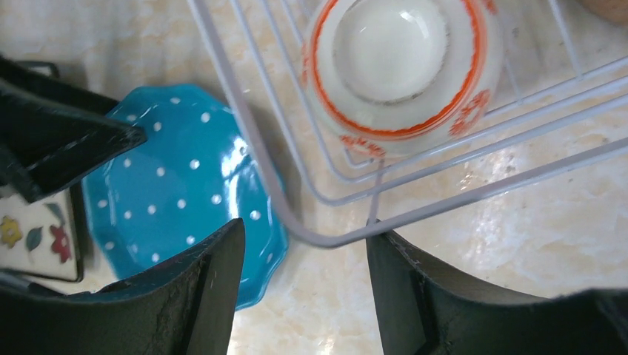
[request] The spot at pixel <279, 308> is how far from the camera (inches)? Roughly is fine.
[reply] About 11 in
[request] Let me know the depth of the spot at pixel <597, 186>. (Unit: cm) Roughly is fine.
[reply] About 19 cm
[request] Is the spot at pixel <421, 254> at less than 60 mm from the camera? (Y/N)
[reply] N
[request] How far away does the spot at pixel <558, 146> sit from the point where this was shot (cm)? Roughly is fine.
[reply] About 19 cm
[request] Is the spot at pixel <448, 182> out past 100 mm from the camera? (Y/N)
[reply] Y
